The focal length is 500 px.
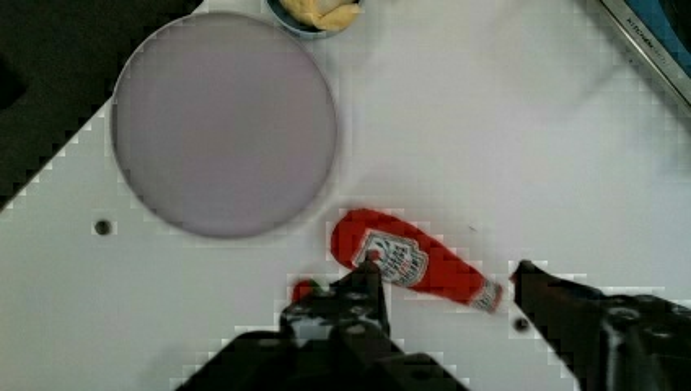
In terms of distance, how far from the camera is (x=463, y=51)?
1.898 feet

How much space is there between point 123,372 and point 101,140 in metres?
0.256

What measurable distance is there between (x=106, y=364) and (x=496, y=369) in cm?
43.1

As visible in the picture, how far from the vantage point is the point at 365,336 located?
0.352 feet

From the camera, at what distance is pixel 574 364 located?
13.9 cm

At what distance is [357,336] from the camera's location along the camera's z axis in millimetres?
107

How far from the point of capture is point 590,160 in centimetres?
57.9

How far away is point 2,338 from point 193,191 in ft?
0.897

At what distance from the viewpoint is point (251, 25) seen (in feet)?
1.709

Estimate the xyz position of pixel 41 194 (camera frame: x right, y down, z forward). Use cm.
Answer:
(-34.2, 0.5, 55.5)

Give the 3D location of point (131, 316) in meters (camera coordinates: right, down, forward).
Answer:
(-0.244, 0.140, 0.557)

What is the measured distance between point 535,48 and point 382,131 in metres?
0.201

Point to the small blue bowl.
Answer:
(315,15)

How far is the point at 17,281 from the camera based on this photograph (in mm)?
551

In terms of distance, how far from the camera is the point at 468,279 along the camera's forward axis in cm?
54.4
